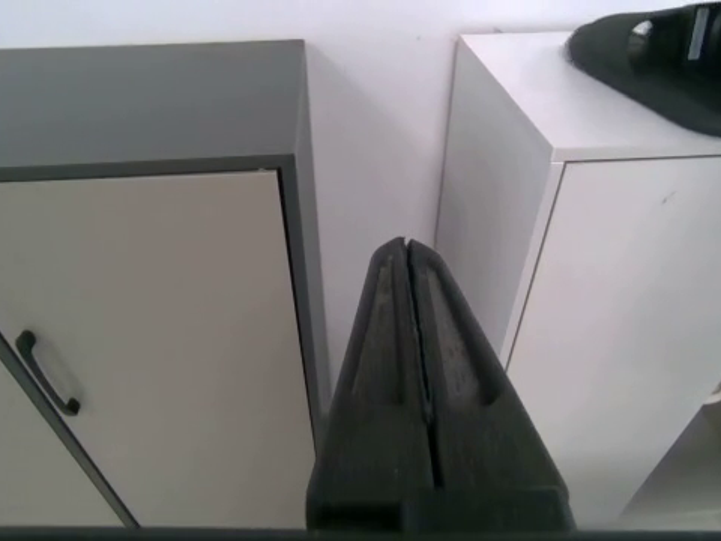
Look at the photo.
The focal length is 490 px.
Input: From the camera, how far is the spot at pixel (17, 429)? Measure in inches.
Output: About 20.1 in.
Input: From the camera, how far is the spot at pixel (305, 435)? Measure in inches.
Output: About 21.9 in.
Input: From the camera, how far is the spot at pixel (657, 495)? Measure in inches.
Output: About 30.8 in.
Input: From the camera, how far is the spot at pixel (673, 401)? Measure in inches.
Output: About 21.8 in.
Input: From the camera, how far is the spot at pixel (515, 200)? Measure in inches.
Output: About 16.1 in.
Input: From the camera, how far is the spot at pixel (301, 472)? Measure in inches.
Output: About 24.0 in.
